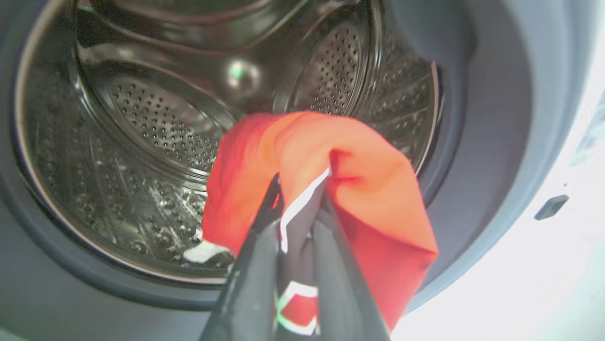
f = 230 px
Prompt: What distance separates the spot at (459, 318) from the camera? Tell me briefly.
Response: Along the camera's viewing axis, the spot at (459, 318) is 0.248 meters out.

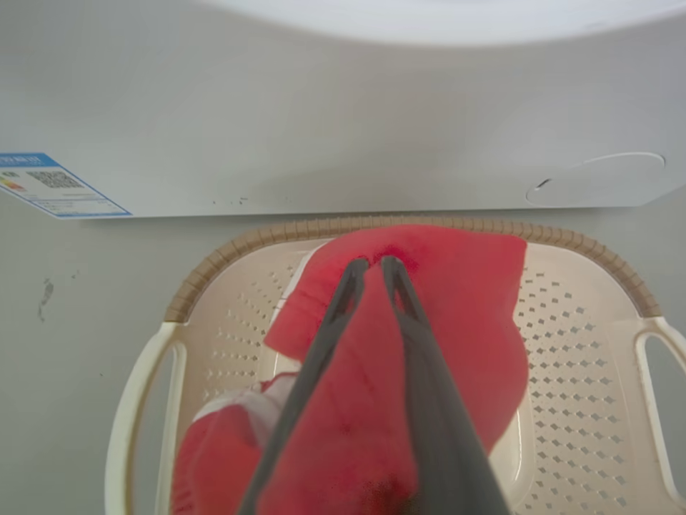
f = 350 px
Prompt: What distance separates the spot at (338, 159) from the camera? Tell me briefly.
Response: Along the camera's viewing axis, the spot at (338, 159) is 0.253 meters out.

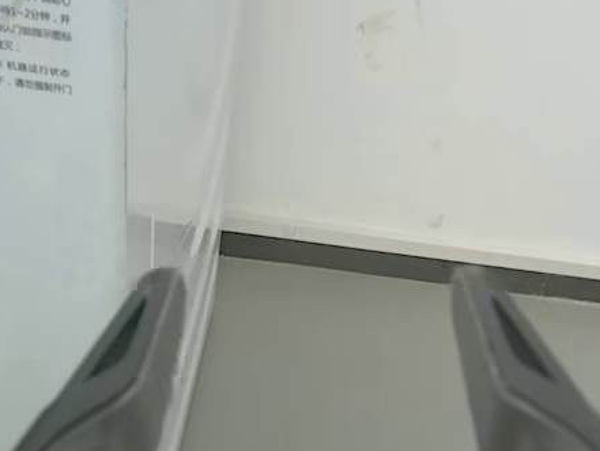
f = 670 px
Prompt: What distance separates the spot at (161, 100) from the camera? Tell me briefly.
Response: Along the camera's viewing axis, the spot at (161, 100) is 0.342 meters out.

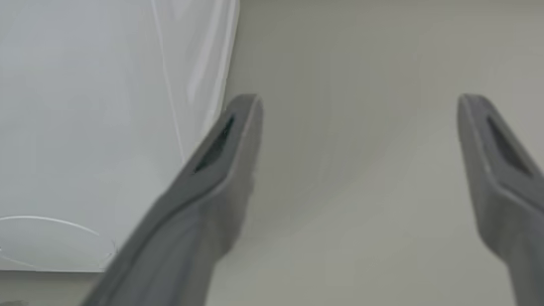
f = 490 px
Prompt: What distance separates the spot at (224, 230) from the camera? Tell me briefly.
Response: Along the camera's viewing axis, the spot at (224, 230) is 0.093 meters out.

